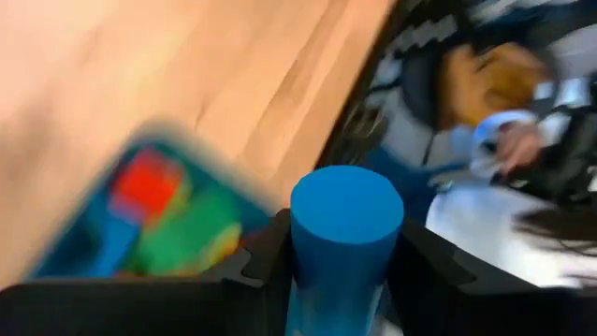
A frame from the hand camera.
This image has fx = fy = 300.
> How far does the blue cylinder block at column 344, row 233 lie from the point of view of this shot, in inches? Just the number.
2.9
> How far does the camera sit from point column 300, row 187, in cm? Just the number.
8.6
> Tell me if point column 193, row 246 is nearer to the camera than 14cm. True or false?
false
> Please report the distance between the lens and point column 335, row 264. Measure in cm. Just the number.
7.5
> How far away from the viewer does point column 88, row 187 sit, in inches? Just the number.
8.3
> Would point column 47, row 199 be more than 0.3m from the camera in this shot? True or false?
false
